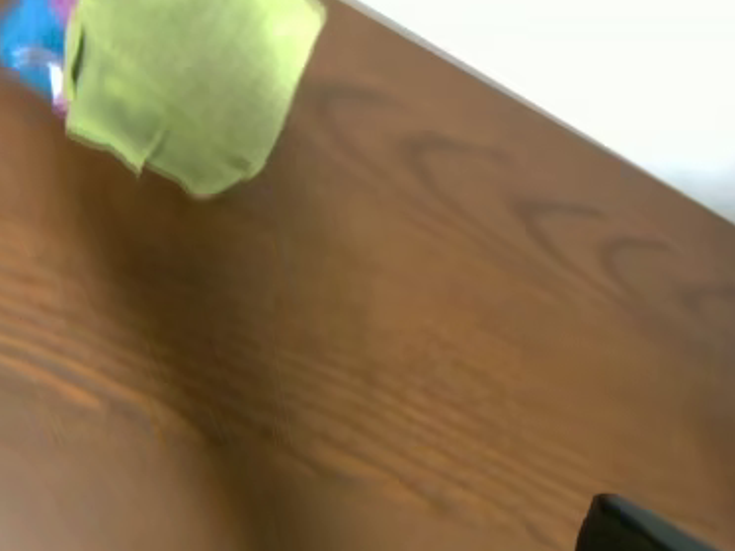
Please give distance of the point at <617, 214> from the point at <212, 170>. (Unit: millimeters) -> Roughly 392 mm.
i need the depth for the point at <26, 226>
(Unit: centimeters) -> It's roughly 34.3 cm from the lens.
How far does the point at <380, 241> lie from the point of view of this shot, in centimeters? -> I'd say 46.6 cm.
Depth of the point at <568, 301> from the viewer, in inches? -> That's 21.5 in.
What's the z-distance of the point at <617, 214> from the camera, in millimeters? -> The depth is 607 mm.
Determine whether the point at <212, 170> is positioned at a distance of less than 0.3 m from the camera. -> no
